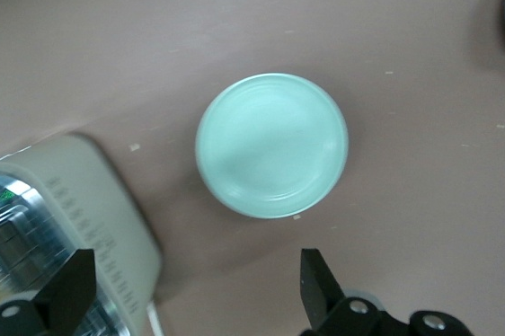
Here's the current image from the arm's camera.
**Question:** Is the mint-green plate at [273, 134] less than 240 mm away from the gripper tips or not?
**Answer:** No

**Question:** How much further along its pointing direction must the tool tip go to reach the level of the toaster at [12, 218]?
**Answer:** Approximately 14.7 cm

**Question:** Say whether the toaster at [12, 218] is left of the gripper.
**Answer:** Yes

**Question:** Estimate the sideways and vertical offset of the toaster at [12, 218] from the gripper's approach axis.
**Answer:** Left: 18.0 cm and down: 3.7 cm

